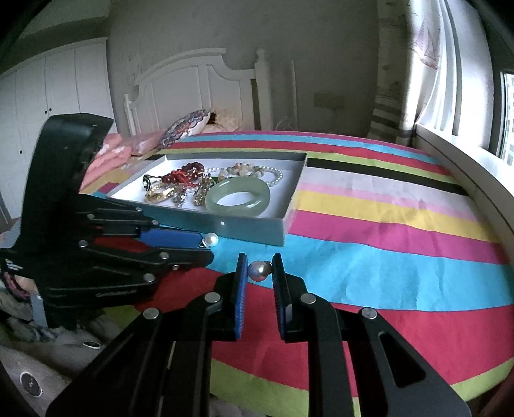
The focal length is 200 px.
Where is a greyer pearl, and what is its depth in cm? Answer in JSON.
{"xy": [259, 271], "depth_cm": 11.7}
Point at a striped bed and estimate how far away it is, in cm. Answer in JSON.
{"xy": [369, 225], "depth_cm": 19.2}
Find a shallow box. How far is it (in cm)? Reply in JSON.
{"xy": [244, 226], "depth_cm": 17.9}
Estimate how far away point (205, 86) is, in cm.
116.2
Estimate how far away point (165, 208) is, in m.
0.202
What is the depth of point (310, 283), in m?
0.145
